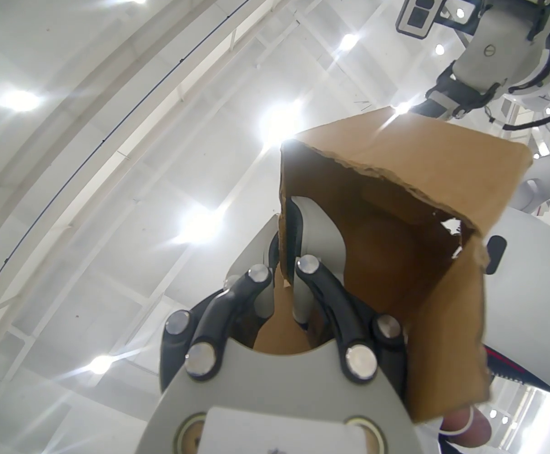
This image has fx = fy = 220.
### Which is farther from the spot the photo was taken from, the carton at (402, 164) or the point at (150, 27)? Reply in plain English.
As for the carton at (402, 164) and the point at (150, 27), the farther away is the point at (150, 27).

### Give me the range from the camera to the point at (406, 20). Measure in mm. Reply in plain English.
Looking through the camera, the point at (406, 20) is about 199 millimeters away.

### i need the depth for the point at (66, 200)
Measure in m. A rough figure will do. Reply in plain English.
The z-distance from the camera to the point at (66, 200) is 3.06 meters.

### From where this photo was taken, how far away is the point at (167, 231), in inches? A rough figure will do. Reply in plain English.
The point at (167, 231) appears at a camera distance of 152 inches.

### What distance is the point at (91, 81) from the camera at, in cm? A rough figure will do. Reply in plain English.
The range from the camera to the point at (91, 81) is 279 centimeters.

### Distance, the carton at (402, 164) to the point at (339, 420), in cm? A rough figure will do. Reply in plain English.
The actual distance between the carton at (402, 164) and the point at (339, 420) is close to 8 centimeters.

